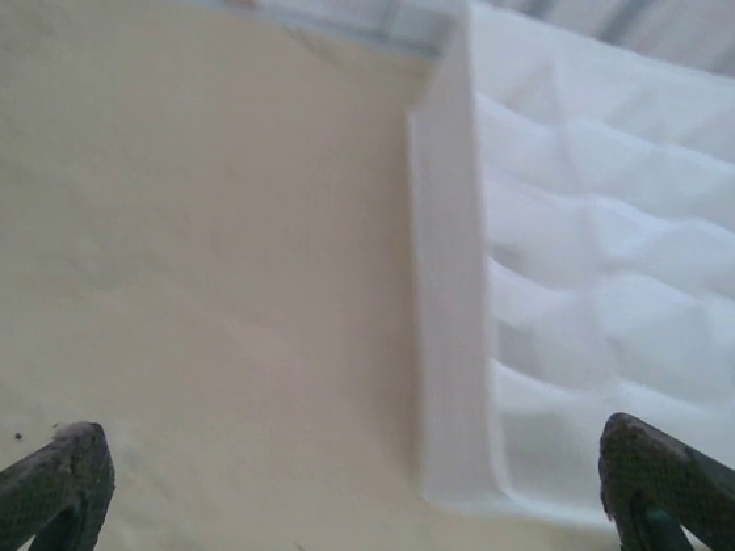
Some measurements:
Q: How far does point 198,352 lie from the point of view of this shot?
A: 30.9 centimeters.
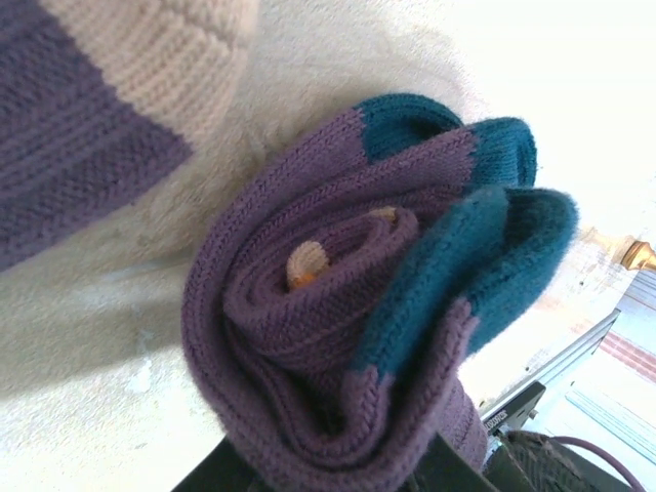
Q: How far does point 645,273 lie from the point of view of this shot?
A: 49.0 centimeters.
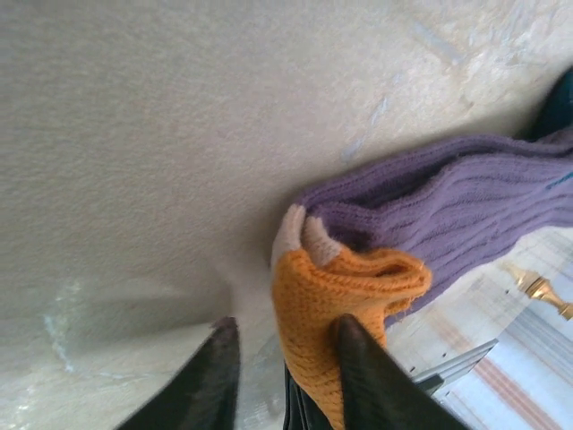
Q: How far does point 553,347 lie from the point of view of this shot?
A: 50.2 centimeters.
